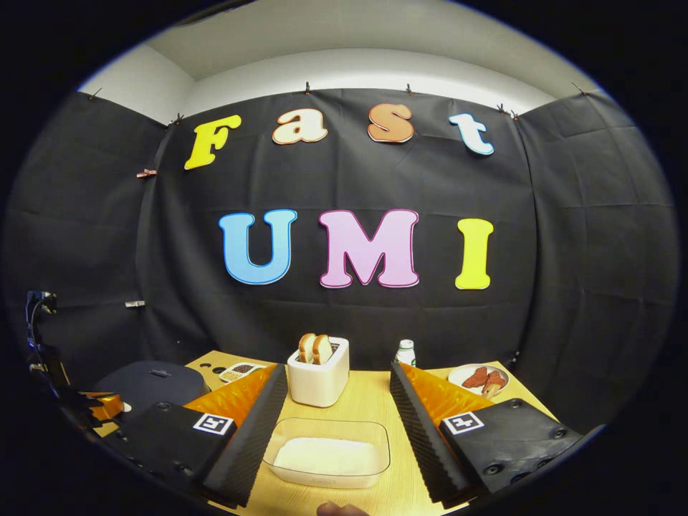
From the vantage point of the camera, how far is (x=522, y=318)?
77.3 cm

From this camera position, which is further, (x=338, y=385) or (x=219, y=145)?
(x=219, y=145)

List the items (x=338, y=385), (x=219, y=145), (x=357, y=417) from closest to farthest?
1. (x=357, y=417)
2. (x=338, y=385)
3. (x=219, y=145)

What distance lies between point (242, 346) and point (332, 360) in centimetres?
47.6

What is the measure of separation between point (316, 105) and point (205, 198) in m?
0.68

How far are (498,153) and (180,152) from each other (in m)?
1.51

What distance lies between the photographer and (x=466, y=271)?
79.9cm

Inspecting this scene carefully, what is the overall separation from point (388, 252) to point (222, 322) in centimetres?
71.7

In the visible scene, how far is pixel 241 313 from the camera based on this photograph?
2.629 ft

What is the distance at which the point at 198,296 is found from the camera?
0.77 metres

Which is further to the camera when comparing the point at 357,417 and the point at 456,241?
the point at 456,241

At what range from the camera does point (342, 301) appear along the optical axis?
0.81m

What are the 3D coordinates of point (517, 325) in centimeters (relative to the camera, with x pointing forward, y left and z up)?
(77.3, -79.2, -33.7)

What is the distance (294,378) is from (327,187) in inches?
28.58

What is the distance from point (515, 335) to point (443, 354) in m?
0.39

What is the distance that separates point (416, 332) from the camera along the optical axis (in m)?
0.80

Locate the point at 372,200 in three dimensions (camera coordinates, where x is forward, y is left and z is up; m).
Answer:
(0.821, -0.105, 0.243)

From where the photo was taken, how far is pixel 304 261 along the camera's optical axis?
32.12 inches

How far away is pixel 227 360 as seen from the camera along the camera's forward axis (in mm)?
710

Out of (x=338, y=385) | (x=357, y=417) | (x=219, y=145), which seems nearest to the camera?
(x=357, y=417)

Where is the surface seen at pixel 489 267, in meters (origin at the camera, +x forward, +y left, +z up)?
(0.793, -0.592, -0.040)

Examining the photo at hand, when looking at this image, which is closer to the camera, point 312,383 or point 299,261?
point 312,383

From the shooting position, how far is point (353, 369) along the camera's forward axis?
807 millimetres
